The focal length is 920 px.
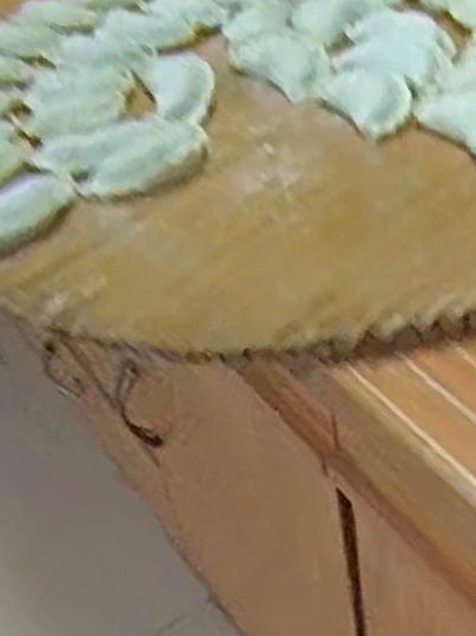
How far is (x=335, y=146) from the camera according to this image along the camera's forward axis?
468 millimetres

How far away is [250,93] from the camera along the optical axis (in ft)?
1.690

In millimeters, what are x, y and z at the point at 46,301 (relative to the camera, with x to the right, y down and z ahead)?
(-82, -6, 411)

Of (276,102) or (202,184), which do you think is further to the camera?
(276,102)

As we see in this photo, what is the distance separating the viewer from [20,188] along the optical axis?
0.465 meters

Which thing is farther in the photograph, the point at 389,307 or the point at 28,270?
the point at 28,270

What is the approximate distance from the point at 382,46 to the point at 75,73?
0.577 ft

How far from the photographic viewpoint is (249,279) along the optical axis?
1.308 feet

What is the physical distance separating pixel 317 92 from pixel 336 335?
18.5cm

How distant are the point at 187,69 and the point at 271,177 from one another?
11.9cm

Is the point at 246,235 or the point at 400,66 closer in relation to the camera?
the point at 246,235

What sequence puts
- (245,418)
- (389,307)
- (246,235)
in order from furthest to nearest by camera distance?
(245,418), (246,235), (389,307)

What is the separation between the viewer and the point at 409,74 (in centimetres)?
49.3

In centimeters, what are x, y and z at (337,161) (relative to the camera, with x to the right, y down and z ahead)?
(4.9, -7.7, 45.8)

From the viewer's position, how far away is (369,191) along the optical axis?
0.436 meters

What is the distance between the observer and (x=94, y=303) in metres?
0.410

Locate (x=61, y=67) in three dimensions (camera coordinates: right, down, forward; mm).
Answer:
(-100, -143, 558)

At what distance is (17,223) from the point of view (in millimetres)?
449

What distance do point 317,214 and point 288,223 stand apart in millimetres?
15

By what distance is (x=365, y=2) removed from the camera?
1.885ft

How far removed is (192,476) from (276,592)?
17.3 centimetres

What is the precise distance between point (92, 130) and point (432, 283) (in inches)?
8.62

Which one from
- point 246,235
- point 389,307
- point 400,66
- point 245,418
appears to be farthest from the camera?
point 245,418
